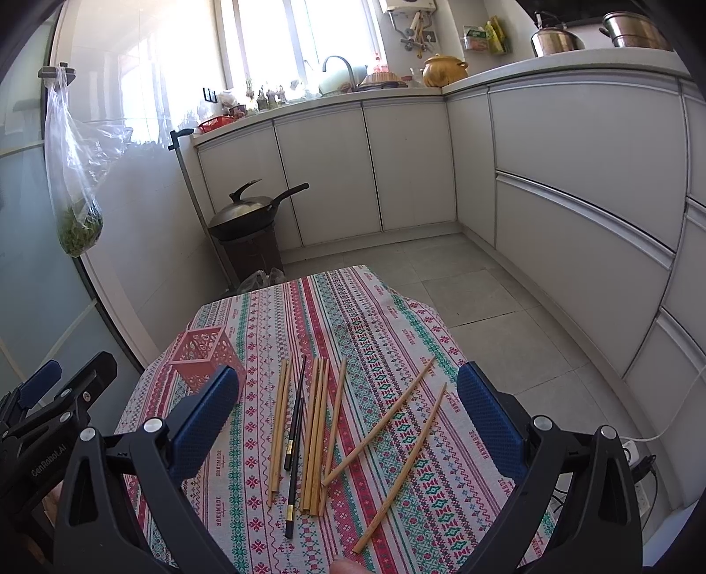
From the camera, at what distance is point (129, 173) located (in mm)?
584

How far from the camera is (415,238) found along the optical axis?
1366 mm

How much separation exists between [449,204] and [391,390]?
118.3cm

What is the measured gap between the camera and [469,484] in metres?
0.208

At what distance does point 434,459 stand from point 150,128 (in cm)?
121.8

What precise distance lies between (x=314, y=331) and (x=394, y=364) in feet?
0.511

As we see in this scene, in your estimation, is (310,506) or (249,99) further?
(249,99)

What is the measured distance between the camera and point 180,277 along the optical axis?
0.876m

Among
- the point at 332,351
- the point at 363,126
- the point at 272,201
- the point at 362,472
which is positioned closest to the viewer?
the point at 362,472

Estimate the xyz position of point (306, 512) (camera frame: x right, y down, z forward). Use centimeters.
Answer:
(-4.5, 23.3, 21.5)

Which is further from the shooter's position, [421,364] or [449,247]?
[449,247]

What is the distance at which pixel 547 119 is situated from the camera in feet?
1.503

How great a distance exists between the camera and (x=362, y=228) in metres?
1.322

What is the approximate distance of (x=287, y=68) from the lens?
4.341 ft

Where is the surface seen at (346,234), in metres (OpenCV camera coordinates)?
(-0.010, -0.284, 1.332)

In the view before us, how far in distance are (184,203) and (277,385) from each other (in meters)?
0.943

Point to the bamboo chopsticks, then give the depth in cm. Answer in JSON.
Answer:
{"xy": [314, 435], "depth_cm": 29.6}

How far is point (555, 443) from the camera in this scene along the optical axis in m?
0.051
